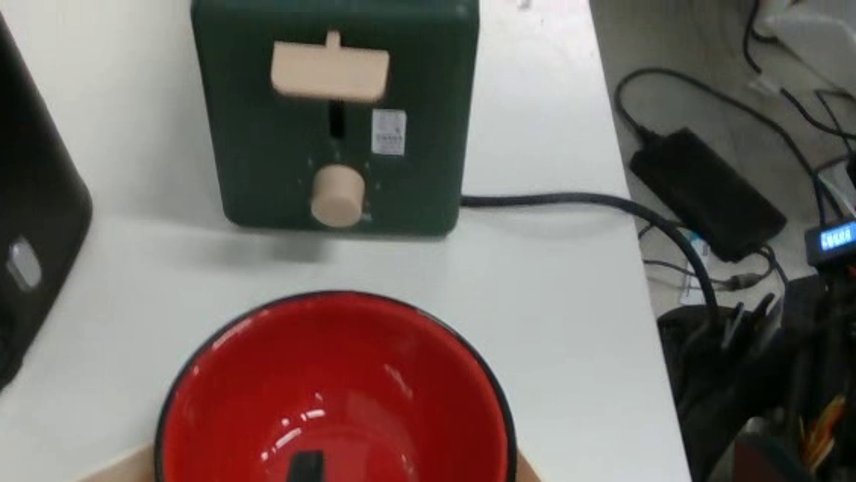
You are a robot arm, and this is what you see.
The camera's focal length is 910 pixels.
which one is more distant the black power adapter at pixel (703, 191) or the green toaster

black power adapter

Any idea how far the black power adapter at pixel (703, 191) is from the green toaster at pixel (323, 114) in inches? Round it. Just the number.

37

